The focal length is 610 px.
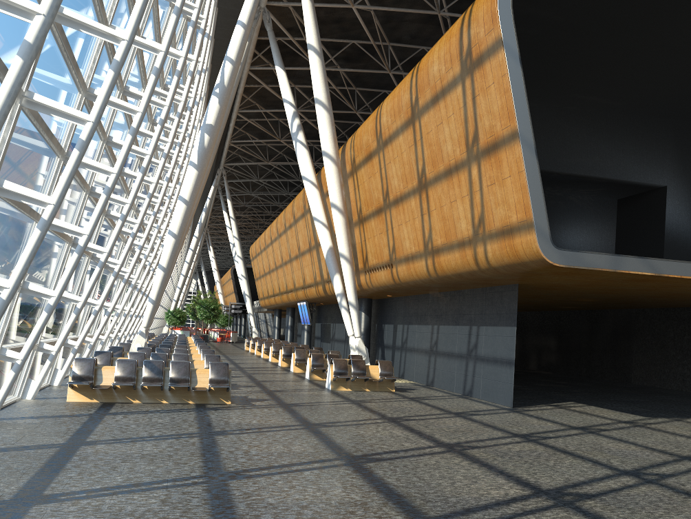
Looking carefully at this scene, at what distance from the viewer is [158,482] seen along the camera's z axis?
247 inches

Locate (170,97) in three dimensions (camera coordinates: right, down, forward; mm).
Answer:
(-3705, -3393, 13310)

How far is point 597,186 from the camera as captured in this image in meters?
19.5

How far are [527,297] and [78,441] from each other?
588 inches

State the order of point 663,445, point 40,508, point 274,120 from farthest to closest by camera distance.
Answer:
point 274,120
point 663,445
point 40,508

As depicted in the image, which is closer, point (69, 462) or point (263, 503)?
point (263, 503)

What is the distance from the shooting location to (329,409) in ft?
41.7

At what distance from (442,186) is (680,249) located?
9.51 m

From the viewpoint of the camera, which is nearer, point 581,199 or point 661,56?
point 661,56

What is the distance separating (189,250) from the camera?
51265 mm

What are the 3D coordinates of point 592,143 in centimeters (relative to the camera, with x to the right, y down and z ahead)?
(729, -338, 1838)

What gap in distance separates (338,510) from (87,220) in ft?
34.6

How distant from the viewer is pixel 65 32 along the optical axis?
28.5 ft

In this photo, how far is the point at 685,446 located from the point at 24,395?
12.5 meters

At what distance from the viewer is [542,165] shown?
17.9 meters

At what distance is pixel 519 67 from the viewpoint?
11130mm

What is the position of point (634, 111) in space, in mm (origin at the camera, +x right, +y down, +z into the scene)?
(8556, -4339, 18505)

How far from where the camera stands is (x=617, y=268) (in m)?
11.3

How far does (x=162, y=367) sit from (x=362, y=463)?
6462 millimetres

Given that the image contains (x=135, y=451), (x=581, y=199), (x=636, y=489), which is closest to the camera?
(x=636, y=489)

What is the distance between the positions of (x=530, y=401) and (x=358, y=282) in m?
7.84

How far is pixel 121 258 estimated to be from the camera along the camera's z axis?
50.2 ft

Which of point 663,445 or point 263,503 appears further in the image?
point 663,445
